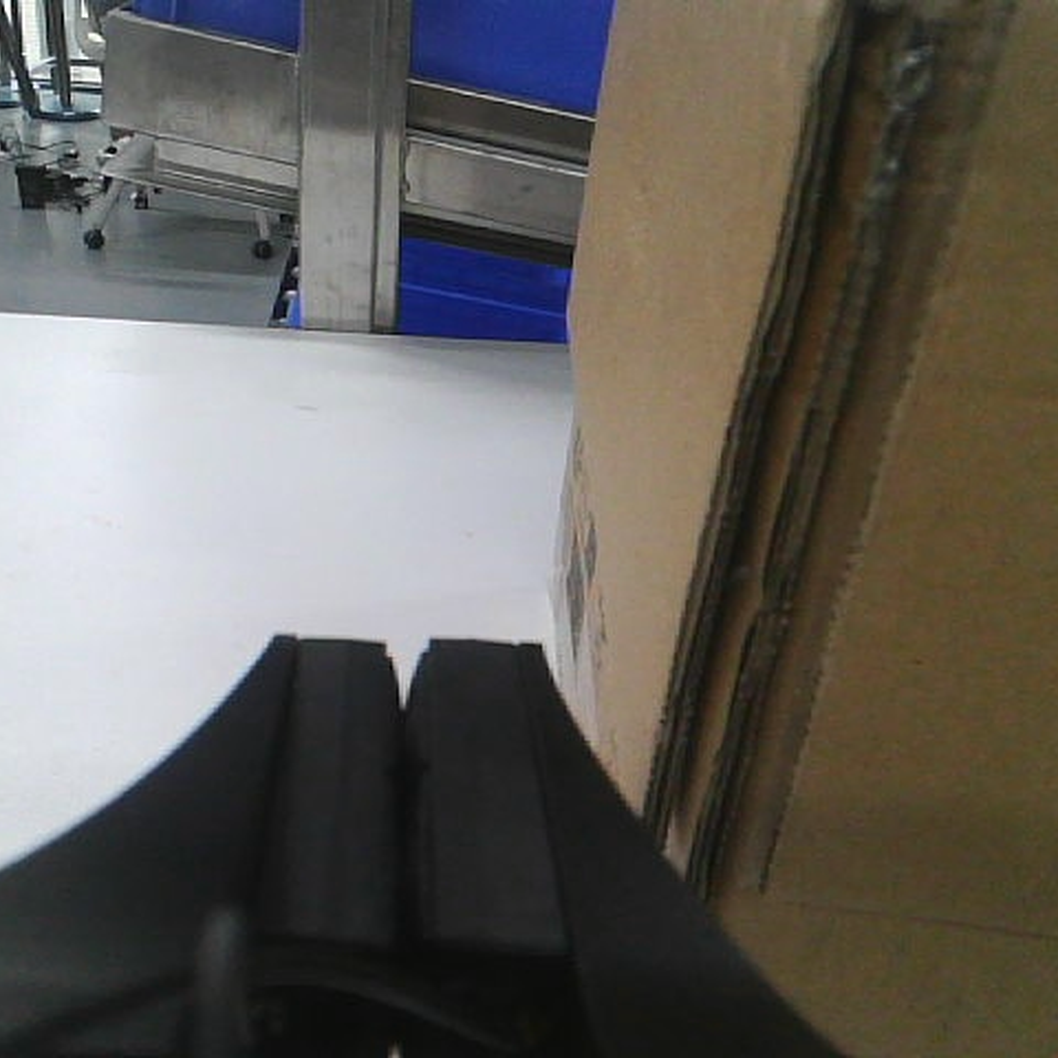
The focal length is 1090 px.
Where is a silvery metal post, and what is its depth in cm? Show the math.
Position in the image: (353, 60)
Opposite edges: (300, 165), (400, 165)
Size in pixels = 400 - 300 = 100 px
Real size ≈ 5.9 cm
Depth = focal length * real size / size in pixels = 1090 * 5.9 / 100 = 64.3 cm
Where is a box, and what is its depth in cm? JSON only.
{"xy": [834, 549], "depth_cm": 13.3}
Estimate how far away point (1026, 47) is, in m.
0.102
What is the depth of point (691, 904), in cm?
7.3
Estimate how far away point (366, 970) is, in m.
0.070
